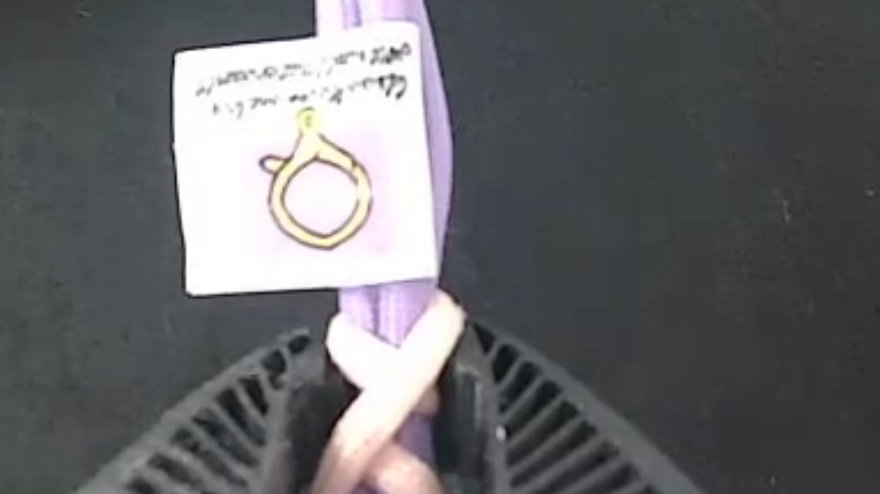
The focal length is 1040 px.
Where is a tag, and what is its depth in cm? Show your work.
Pixel: (299, 134)
Edges: (178, 170), (425, 149)
Size in pixels = sqrt((425 - 178)^2 + (170 - 149)^2) = 248 px
Actual size: about 3.2 cm
Distance = focal length * actual size / size in pixels = 1040 * 3.2 / 248 = 13.4 cm
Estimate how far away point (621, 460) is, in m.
0.106
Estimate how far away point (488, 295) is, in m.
0.348
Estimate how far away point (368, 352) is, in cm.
12.8
